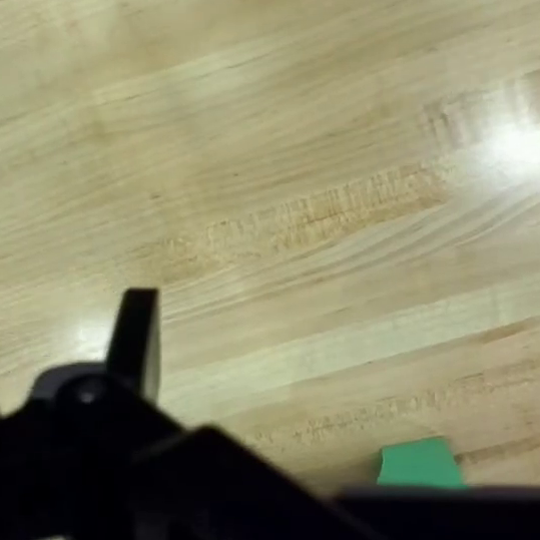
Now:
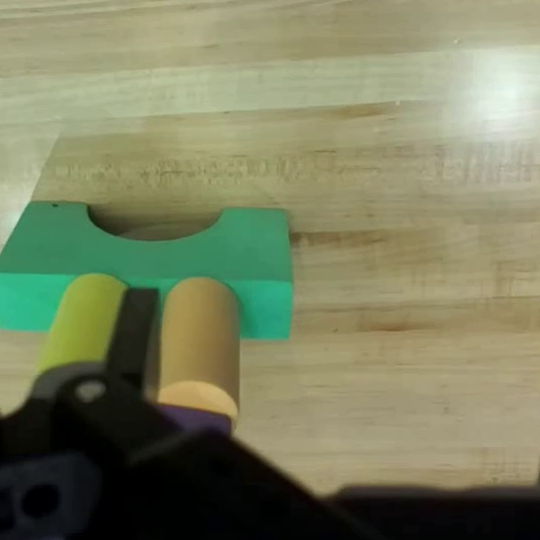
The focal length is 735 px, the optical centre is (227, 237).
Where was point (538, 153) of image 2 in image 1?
out of view
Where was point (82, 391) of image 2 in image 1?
on the gripper
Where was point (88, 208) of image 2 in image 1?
hidden
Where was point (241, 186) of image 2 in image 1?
[394, 425]
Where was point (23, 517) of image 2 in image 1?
on the gripper
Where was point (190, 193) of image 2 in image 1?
[344, 442]
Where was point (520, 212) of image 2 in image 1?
out of view
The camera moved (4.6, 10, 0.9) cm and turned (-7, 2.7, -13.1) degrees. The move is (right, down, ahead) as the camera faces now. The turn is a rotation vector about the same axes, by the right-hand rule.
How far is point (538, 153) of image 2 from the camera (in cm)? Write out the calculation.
Same point in image 1: out of view, so can't triangulate
Depth by eye ≈ 40.3 cm
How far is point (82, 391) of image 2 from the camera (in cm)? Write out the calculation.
Same point in image 1: it moves with the camera, so can't triangulate
Depth by eye ≈ 11.2 cm
